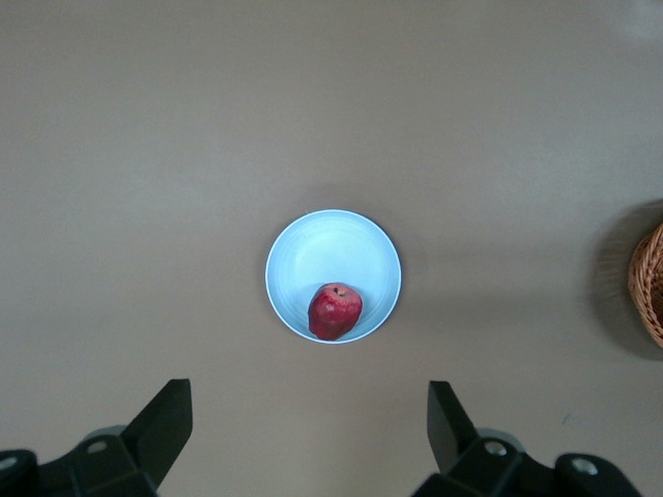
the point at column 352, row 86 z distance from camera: 59.0 cm.
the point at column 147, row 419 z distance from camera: 12.0 cm.
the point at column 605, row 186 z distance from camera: 59.7 cm.
